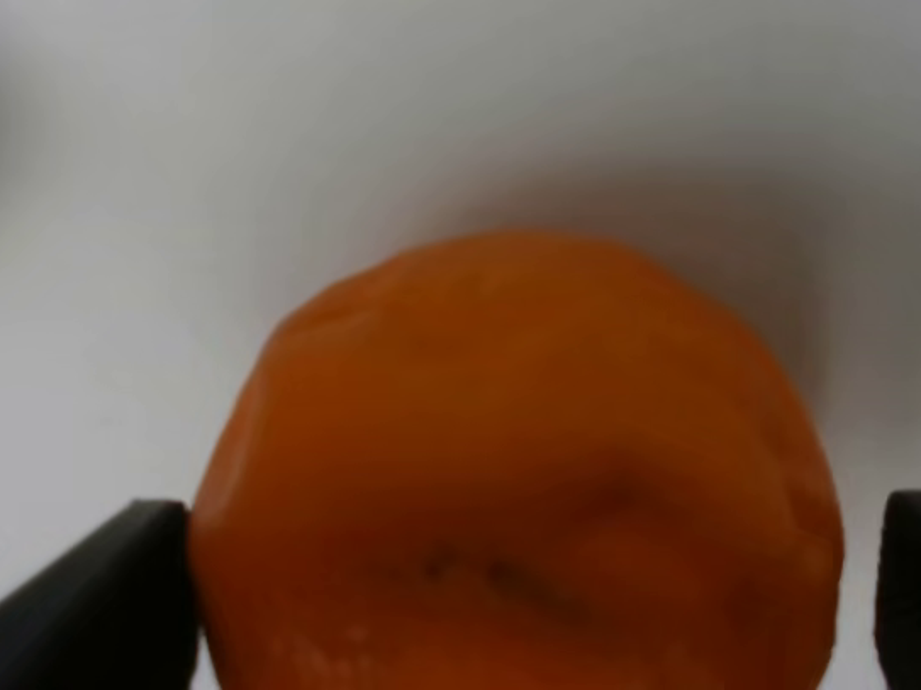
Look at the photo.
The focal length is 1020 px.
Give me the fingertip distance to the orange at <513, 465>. 36 millimetres
